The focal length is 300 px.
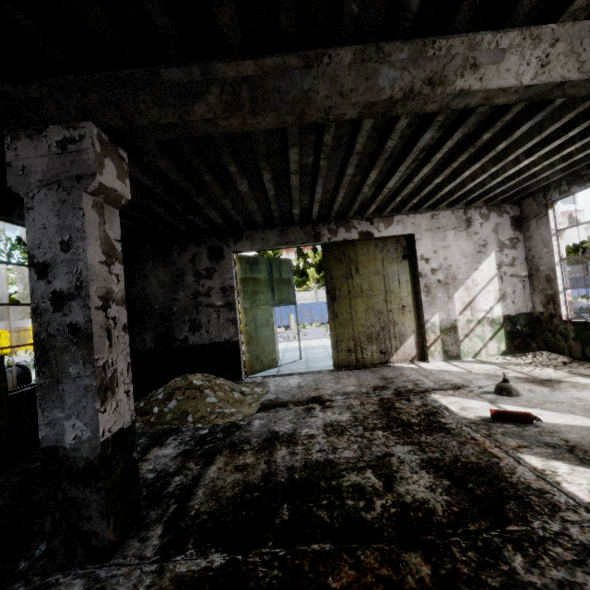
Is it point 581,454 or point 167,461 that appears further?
point 167,461

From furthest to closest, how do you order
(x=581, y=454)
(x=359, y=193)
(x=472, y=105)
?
1. (x=359, y=193)
2. (x=581, y=454)
3. (x=472, y=105)

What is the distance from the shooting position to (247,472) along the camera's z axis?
379 cm

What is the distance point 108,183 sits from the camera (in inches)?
112

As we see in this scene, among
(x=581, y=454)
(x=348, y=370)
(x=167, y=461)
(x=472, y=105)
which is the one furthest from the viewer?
(x=348, y=370)

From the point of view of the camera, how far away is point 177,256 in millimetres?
8961

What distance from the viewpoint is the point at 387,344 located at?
9.07 meters

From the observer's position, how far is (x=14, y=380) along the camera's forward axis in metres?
7.30

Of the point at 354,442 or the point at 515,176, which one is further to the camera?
the point at 515,176

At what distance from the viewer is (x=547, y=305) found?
8219mm

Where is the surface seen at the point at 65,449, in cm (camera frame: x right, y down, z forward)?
(-203, 137, 261)

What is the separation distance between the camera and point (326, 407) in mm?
5832

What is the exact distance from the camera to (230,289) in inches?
351

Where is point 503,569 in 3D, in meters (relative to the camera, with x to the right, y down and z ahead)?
(1.53, 2.01, 2.16)

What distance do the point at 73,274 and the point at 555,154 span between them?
8.19 m

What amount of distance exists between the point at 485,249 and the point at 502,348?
2998mm

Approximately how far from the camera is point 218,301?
8.90 metres

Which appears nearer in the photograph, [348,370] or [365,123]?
[365,123]

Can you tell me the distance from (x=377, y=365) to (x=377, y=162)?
19.4ft

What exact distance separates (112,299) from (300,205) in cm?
567

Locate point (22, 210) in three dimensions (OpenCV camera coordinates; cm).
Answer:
(-527, -163, 570)

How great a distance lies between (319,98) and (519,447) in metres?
4.72

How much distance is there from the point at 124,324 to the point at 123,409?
87 centimetres
